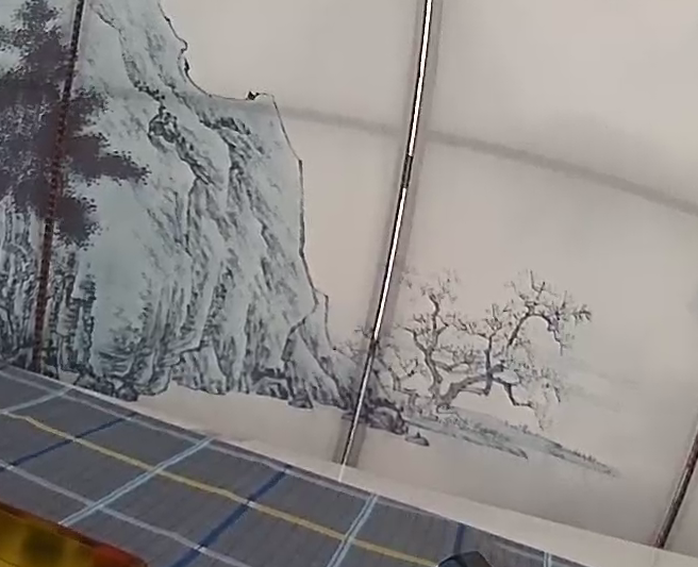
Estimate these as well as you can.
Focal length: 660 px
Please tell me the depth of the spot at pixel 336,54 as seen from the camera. Somewhere near 86.2 cm.
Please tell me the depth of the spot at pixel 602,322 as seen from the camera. Somewhere near 83.8 cm.
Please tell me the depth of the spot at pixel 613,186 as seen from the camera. Somewhere near 83.0 cm.
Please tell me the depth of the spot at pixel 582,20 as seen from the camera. Somewhere near 82.7 cm.
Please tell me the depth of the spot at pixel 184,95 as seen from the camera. Somewhere near 86.9 cm.
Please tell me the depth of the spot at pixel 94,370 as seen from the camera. Somewhere near 91.4 cm.
